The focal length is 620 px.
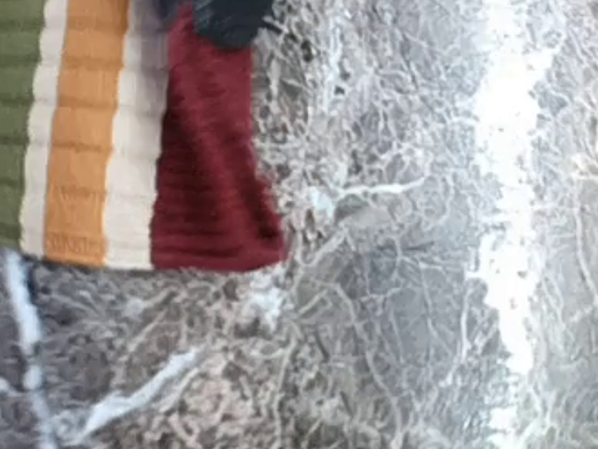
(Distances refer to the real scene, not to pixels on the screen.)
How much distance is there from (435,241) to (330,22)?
0.186 feet

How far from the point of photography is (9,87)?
13.6 cm

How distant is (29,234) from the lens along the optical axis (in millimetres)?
135

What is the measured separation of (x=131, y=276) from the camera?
0.453 feet

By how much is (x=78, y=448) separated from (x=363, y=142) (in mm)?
98

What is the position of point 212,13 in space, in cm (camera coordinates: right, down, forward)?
(-1.5, -3.8, 10.7)

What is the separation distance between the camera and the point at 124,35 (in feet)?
0.448

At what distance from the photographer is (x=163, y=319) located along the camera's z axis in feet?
0.452

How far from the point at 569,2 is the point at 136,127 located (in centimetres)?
11.3

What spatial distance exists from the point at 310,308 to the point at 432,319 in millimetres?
28

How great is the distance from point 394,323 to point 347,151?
0.040 metres

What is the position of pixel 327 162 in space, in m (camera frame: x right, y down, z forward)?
(0.006, -0.014, 0.141)

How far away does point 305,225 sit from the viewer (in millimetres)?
140

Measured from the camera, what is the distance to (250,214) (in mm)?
137

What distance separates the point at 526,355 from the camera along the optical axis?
13.8cm

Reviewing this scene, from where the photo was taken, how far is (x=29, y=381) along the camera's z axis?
0.447 feet

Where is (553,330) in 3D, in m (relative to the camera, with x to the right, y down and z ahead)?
(0.061, 0.025, 0.139)

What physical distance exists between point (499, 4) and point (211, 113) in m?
0.077
